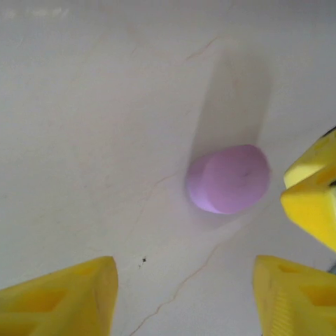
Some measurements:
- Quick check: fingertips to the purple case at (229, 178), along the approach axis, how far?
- In the pointing direction, the distance still to close between the jaws and the purple case at (229, 178) is 8.8 centimeters.
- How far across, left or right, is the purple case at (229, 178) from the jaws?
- To be in line with the purple case at (229, 178), the fingertips should slide 2.9 centimeters right.
